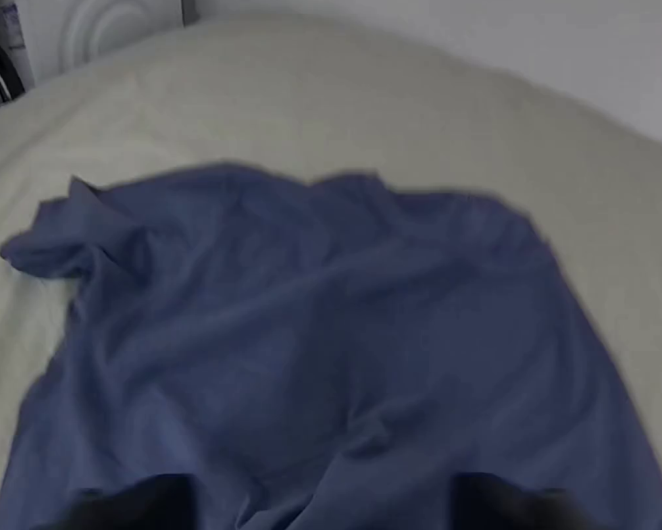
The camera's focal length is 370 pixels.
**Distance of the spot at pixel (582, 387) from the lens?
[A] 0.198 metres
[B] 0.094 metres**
[A] 0.198 metres

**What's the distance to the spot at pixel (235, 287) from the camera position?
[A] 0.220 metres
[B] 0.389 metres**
[A] 0.220 metres

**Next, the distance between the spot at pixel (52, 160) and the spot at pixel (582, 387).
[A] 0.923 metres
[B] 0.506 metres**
[B] 0.506 metres

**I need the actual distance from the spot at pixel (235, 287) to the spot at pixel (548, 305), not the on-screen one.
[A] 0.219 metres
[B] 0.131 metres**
[A] 0.219 metres

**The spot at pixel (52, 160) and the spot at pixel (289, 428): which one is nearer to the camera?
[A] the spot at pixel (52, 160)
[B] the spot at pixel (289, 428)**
[B] the spot at pixel (289, 428)

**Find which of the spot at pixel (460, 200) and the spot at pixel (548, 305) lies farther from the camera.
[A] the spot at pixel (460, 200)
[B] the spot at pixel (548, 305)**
[A] the spot at pixel (460, 200)

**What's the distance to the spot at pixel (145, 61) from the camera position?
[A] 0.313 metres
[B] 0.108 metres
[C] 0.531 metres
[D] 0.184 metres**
[C] 0.531 metres

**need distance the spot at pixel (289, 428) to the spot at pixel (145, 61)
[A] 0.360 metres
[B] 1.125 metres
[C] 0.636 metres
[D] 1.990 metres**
[C] 0.636 metres

